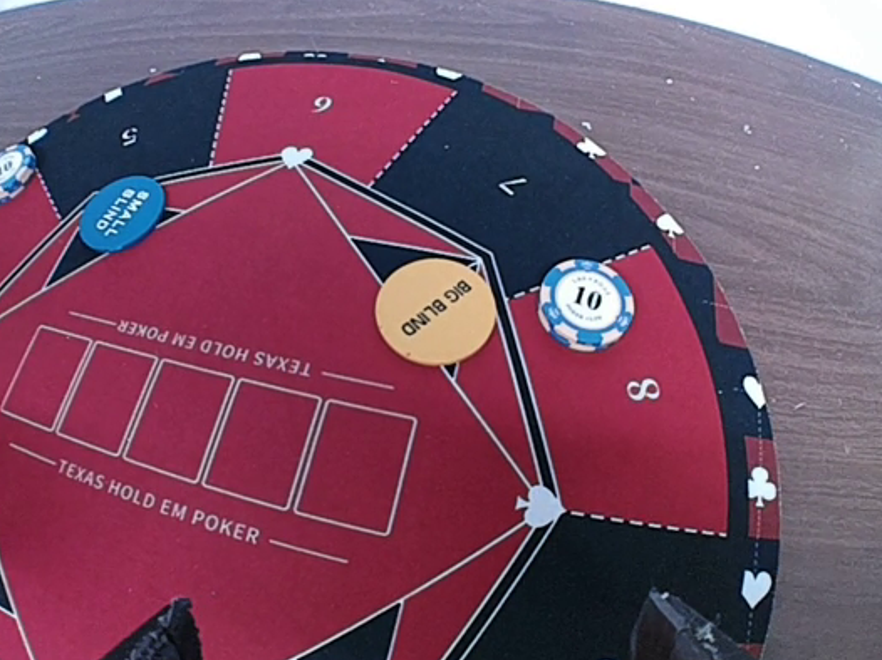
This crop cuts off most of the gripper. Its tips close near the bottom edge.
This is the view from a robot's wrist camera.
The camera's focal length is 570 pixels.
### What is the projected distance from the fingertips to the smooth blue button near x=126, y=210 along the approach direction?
about 200 millimetres

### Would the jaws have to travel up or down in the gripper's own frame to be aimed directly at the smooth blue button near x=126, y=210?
up

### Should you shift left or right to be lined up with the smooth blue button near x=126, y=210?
left

